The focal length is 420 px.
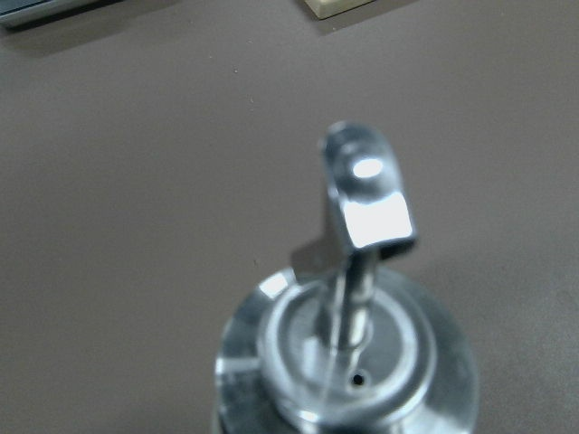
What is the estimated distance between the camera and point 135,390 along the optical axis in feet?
0.773

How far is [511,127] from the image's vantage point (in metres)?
0.311

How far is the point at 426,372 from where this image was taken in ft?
0.518

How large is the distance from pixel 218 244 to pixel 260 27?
0.717ft

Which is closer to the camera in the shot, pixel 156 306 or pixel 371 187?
pixel 371 187

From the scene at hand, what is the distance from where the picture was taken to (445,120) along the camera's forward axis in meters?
0.318

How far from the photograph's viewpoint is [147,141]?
0.323 meters

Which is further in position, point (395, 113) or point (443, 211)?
point (395, 113)

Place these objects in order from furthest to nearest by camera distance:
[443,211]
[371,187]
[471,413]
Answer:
[443,211]
[471,413]
[371,187]

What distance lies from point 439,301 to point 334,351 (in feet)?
0.388

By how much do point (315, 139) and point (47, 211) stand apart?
0.200 metres

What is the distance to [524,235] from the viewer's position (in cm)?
26.9

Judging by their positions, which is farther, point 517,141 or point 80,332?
point 517,141

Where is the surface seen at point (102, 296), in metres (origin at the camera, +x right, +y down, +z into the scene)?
(-0.119, 0.051, 0.264)

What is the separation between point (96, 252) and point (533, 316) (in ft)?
0.904

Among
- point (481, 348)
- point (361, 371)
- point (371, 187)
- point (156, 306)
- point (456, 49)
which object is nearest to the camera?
point (371, 187)

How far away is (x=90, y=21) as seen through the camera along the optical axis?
399 mm

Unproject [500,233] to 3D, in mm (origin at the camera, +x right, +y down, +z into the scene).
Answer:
(136, 12, 270)

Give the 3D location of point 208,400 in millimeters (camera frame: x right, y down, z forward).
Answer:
(-45, 102, 231)

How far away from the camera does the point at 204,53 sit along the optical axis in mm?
368

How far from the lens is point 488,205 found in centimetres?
28.0

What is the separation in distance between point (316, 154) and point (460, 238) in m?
0.115
